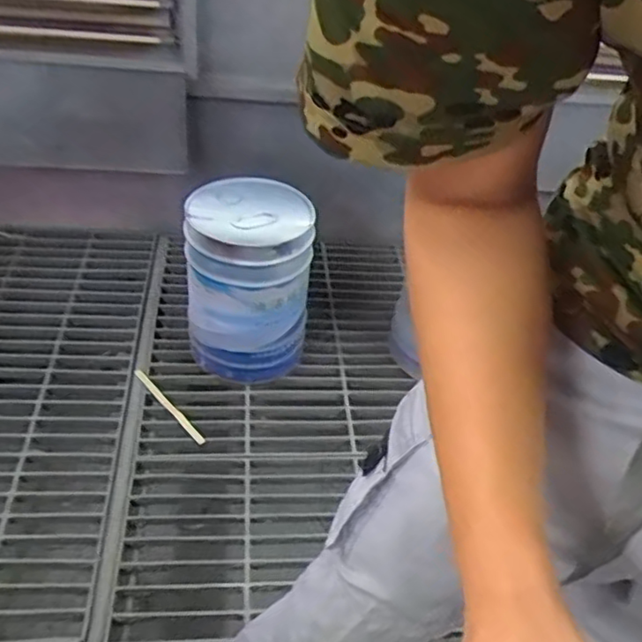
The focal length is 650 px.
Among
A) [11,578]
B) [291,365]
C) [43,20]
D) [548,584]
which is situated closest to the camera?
[548,584]

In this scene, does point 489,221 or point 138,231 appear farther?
point 138,231

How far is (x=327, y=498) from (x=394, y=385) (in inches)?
13.11

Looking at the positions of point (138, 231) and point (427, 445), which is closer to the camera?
point (427, 445)

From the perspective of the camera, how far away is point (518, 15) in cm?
23.4

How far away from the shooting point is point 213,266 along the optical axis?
50.10 inches

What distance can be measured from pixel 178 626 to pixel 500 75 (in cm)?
105.2

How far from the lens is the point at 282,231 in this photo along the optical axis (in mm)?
1310

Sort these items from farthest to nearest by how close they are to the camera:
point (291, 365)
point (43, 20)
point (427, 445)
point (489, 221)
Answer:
1. point (43, 20)
2. point (291, 365)
3. point (427, 445)
4. point (489, 221)

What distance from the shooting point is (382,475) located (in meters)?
0.57

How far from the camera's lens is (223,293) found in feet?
4.26

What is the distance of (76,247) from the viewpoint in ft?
5.70

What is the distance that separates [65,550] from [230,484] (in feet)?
1.03

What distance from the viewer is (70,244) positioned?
1.73m

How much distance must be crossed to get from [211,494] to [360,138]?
1.07 m

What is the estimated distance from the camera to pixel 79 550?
1.16 metres

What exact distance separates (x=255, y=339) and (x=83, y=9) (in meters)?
0.95

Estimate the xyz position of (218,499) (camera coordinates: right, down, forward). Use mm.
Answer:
(-198, 344, 1258)

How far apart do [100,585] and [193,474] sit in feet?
0.86

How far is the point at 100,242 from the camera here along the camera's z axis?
1.78m

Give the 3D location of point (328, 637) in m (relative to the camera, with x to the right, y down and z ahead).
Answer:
(0.007, 0.315, 0.651)

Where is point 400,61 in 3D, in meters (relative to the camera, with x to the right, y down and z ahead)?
(0.033, -0.108, 0.273)
